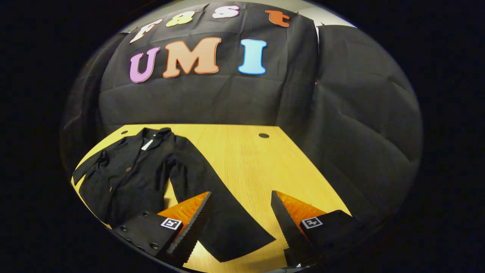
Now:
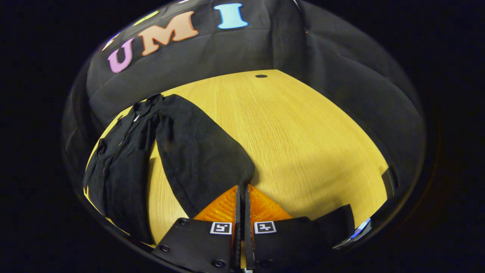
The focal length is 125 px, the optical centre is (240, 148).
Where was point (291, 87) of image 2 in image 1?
[288, 153]
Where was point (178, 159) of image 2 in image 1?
hidden
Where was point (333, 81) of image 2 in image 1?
[327, 141]
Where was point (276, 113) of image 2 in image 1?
[271, 181]
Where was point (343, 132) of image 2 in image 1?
[321, 199]
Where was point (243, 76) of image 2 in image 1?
[247, 131]
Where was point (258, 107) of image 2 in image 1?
[258, 173]
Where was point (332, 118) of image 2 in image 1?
[315, 187]
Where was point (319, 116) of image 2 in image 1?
[305, 185]
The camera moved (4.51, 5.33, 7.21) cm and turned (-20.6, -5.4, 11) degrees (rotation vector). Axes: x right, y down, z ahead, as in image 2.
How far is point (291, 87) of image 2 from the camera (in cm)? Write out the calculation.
Same point in image 1: (288, 153)
Lens distortion: too large to triangulate
Depth ≈ 36.5 cm
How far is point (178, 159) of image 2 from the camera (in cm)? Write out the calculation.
Same point in image 1: hidden, so can't triangulate
Depth ≈ 19.5 cm
